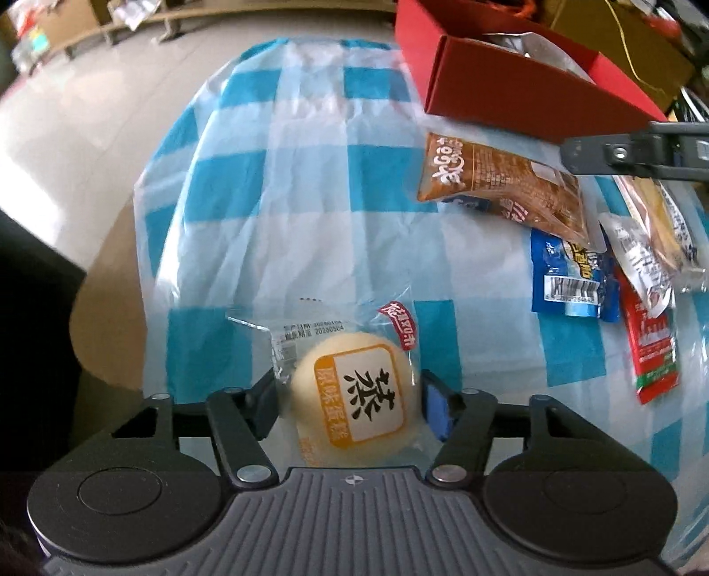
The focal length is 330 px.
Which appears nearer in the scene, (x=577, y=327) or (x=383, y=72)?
(x=577, y=327)

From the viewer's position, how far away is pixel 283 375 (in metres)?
0.119

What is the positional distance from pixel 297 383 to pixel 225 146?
18.4 centimetres

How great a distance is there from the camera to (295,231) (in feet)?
0.613

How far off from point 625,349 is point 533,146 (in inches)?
6.92

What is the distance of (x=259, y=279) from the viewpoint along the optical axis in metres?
0.178

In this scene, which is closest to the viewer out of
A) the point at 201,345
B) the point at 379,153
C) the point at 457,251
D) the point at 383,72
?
the point at 201,345

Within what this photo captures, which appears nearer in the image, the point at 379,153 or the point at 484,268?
the point at 484,268

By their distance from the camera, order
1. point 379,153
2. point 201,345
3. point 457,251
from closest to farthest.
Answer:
point 201,345
point 457,251
point 379,153

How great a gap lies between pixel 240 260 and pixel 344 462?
0.405 feet

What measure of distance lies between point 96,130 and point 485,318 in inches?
37.98

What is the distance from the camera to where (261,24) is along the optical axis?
71.2 cm

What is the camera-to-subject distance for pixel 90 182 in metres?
0.522

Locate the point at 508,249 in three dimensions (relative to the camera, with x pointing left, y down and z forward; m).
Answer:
(-0.097, -0.032, 0.191)

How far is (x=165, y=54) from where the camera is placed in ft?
2.230

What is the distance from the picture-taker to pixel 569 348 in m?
0.173

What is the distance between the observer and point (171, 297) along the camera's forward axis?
0.575ft

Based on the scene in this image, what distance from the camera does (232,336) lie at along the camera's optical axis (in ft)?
0.552

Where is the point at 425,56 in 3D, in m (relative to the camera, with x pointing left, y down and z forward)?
(-0.053, -0.184, 0.196)

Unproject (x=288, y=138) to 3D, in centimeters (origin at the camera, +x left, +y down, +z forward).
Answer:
(4.6, -11.3, 21.0)

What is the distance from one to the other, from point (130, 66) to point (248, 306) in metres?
1.119

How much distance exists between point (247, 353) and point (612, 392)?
9.07 inches

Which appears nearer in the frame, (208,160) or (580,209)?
(580,209)
